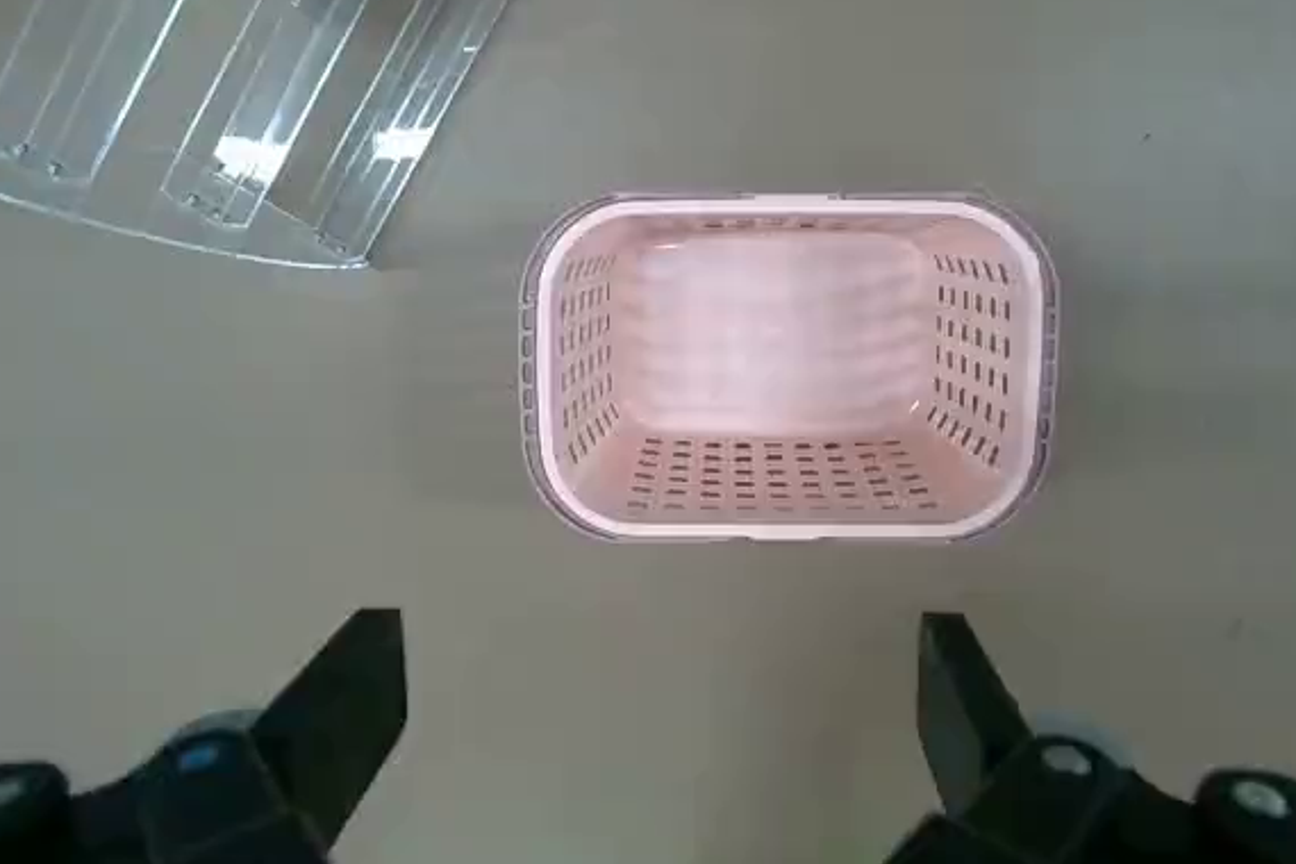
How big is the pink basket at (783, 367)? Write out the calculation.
Real span ≈ 29.7 cm
Edge pixels: (523, 365), (1053, 369)
Apparent span = √((1053 − 523)² + (369 − 365)²) = 530 px
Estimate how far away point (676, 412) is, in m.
0.67
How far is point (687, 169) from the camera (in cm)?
65.2
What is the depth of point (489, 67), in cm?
64.3
